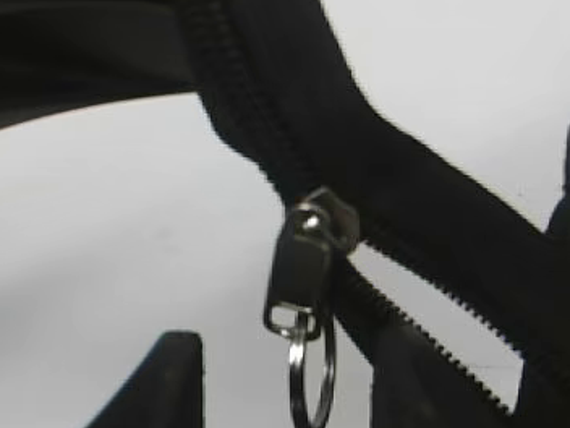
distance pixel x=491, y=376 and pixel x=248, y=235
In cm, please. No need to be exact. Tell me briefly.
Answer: About 12cm, straight-line.
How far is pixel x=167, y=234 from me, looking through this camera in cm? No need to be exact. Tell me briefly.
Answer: Its depth is about 36cm.
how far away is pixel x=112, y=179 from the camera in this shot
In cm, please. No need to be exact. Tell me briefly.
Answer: Around 39cm.
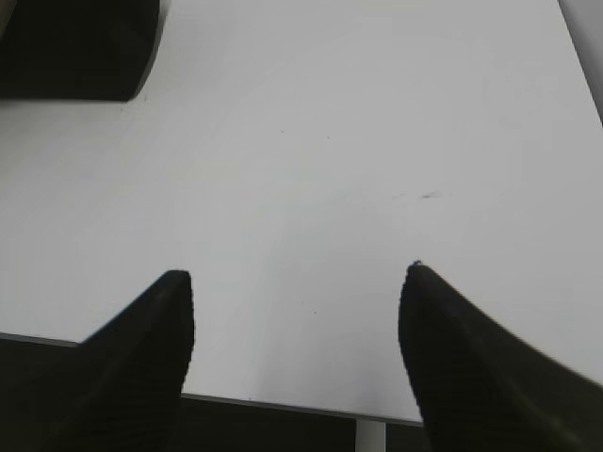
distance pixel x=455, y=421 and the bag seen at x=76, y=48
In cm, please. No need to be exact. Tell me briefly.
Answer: About 42cm, straight-line.
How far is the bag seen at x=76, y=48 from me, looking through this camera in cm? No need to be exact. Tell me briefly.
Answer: Its depth is about 40cm.
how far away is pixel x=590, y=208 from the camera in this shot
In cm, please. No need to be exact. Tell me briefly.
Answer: Around 38cm.
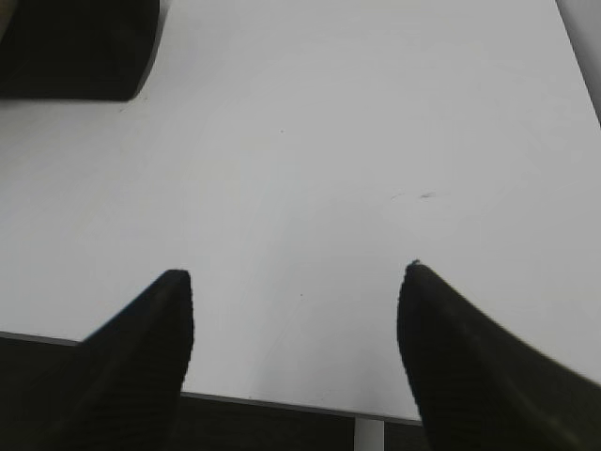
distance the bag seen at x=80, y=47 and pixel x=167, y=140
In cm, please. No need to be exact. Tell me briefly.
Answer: About 11cm, straight-line.
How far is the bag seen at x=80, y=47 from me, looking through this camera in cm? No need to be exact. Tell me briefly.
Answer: Its depth is about 40cm.
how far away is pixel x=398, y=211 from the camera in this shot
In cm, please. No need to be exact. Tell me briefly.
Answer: Around 37cm.
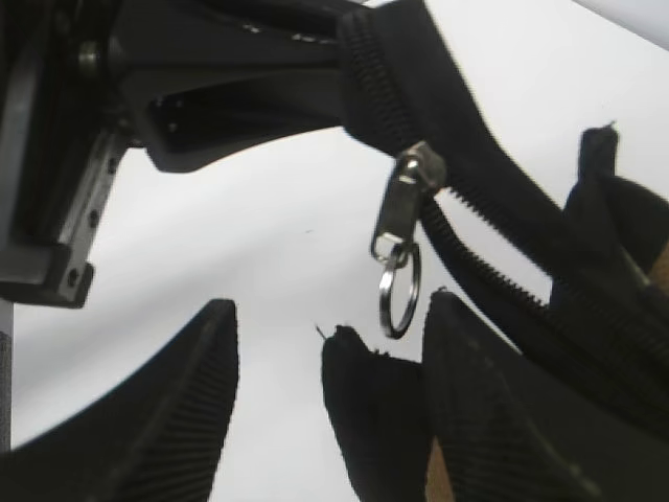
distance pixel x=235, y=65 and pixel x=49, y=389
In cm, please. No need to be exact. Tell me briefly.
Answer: About 34cm, straight-line.
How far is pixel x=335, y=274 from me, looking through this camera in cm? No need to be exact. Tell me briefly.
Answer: Its depth is about 35cm.
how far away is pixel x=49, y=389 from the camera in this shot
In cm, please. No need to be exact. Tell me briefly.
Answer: Around 37cm.
